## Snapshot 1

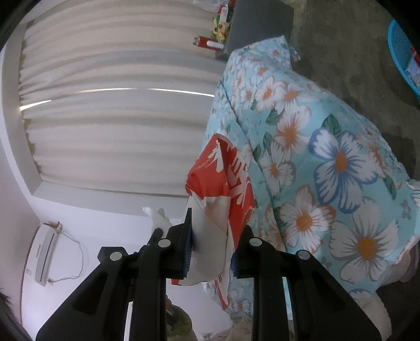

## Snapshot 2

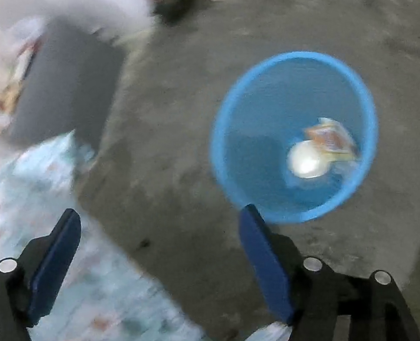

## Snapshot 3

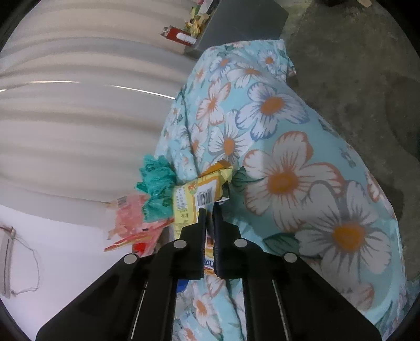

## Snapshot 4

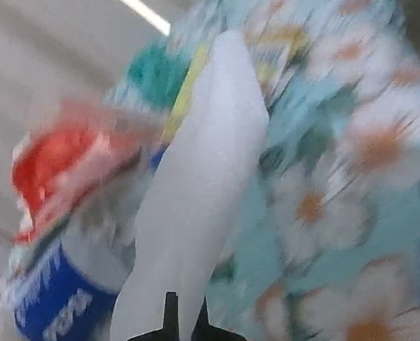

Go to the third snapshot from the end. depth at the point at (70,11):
99.8 cm.
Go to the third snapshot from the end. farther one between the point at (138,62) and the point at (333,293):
The point at (138,62).
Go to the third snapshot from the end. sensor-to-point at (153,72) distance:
98.4 cm.
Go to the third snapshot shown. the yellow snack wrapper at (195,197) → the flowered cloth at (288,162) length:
8.5 cm.
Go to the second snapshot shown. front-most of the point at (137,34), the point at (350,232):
The point at (350,232).
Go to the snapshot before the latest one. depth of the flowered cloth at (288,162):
9.5 cm.
